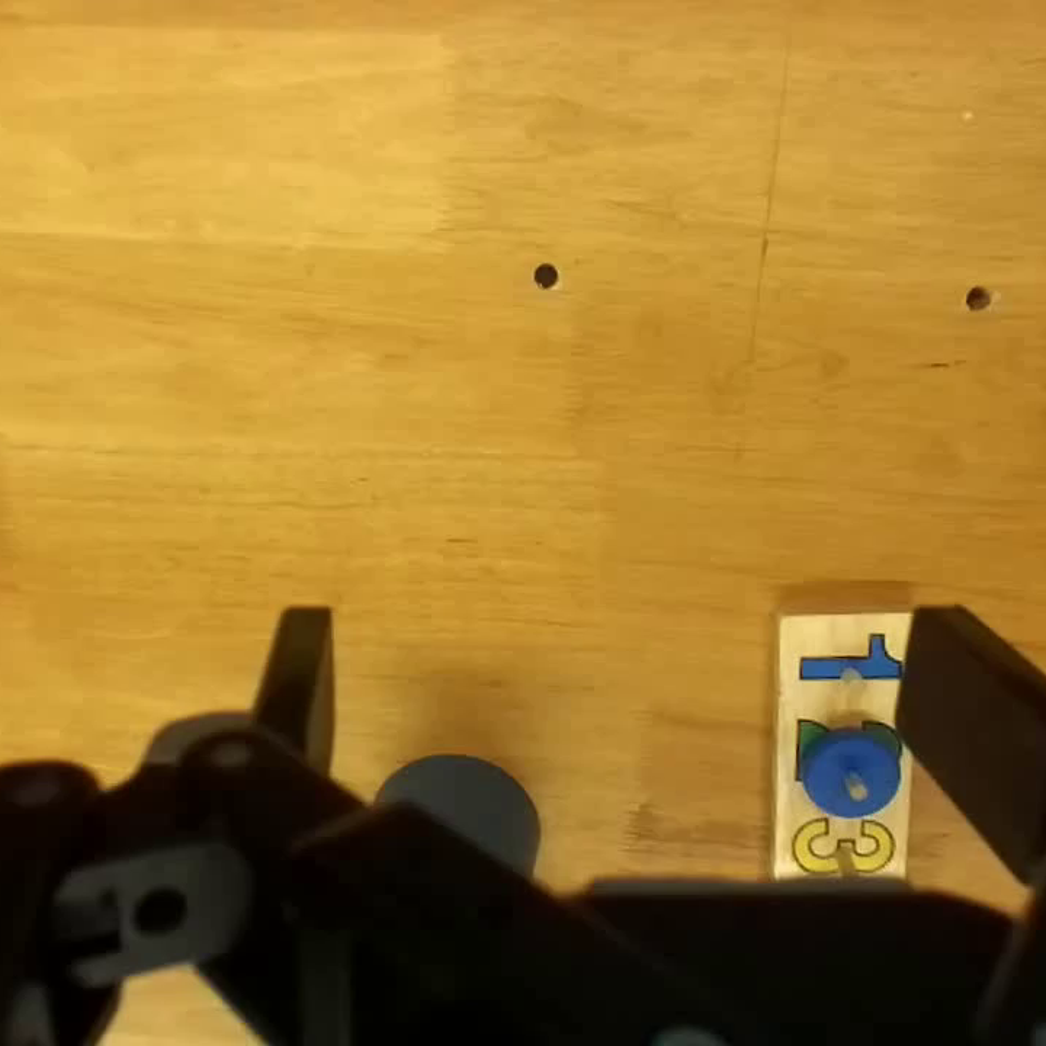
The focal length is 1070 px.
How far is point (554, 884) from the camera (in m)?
0.481
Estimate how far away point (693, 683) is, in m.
0.449
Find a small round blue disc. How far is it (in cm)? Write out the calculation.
Position in the image: (847, 760)
Endpoints: (801, 773), (899, 773)
Span in the image = 899 - 801 = 98 px
True span ≈ 3.9 cm
Distance from the camera = focal length · true span / span in the image = 1070 · 3.9 / 98 = 42.6 cm
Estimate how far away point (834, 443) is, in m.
0.416
